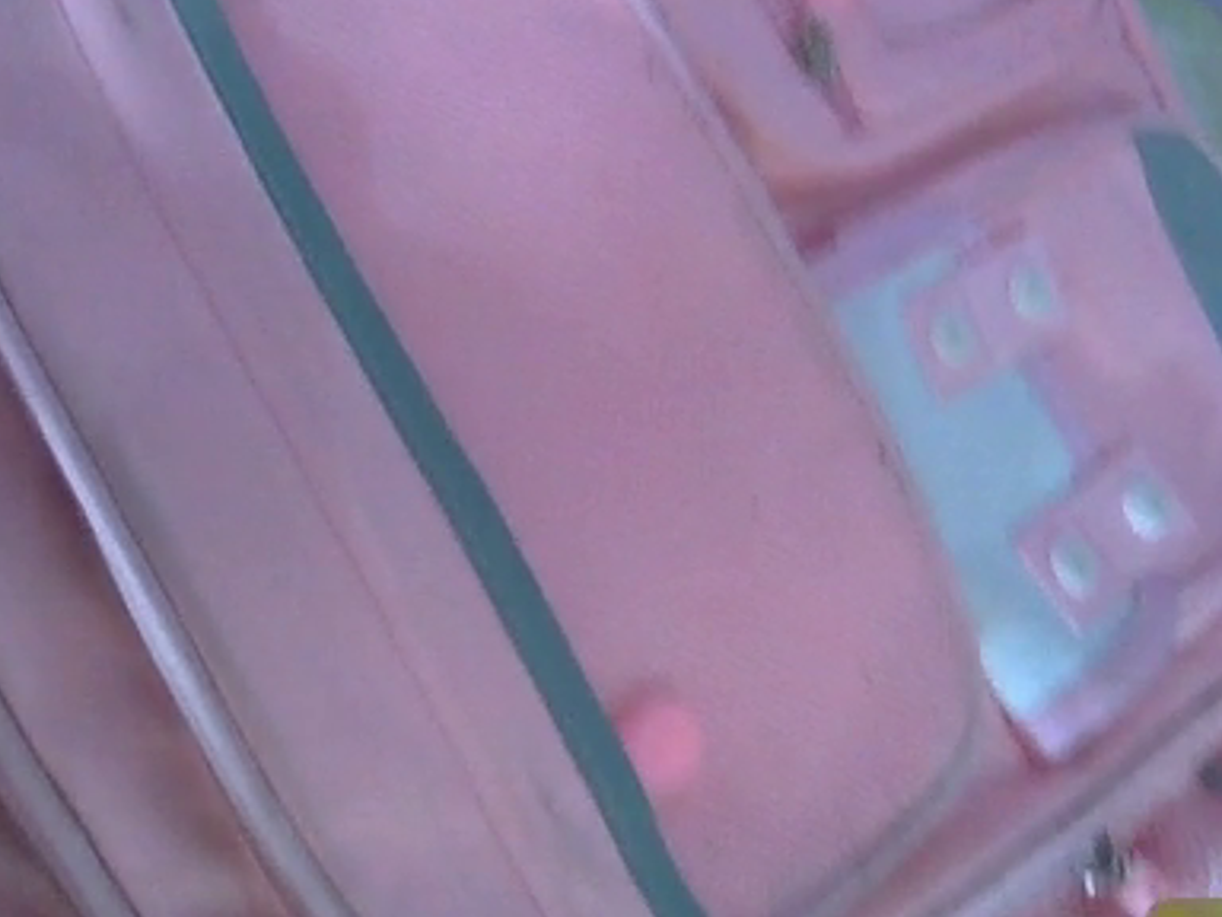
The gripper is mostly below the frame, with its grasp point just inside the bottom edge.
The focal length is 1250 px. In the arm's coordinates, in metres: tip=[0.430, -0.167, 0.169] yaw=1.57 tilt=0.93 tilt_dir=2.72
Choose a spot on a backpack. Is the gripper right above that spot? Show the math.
Backpack: pixel (443, 402)
Spot straight below the gripper: (195, 880)
Offset right in the image ≈ 0.035 m
Offset up in the image ≈ 0.076 m
Image right, in the arm's axes = (cos(yaw), sin(yaw)) = (cos(1.57), sin(1.57)) = (0.001, 1.000)
Image up, in the arm's axes = (-sin(yaw), cos(yaw)) = (-1.000, 0.001)
Move = offset right * image right + offset up * image up = 0.035 * (0.001, 1.000) + 0.076 * (-1.000, 0.001) = (-0.076, 0.035) m
Target = tip + move = (0.430, -0.167) + (-0.076, 0.035) = (0.354, -0.132) m
Length of the move = sqrt((-0.076)^2 + 0.035^2) = 0.084 m
Lined up (within 0.02 m)? 0.084 >= 0.02, so no
